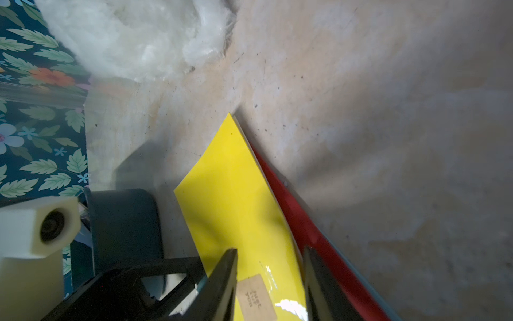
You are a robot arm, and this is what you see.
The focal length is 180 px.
> State whether the yellow envelope appears left or right of the gripper. Answer in a sentence.
To center on the yellow envelope, the arm must translate left.
> By how much should the gripper move forward to bring its tips level with the yellow envelope? Answer in a sentence.
Projected onto the approach axis, the distance from the fingertips to the yellow envelope comes to 1.9 inches.
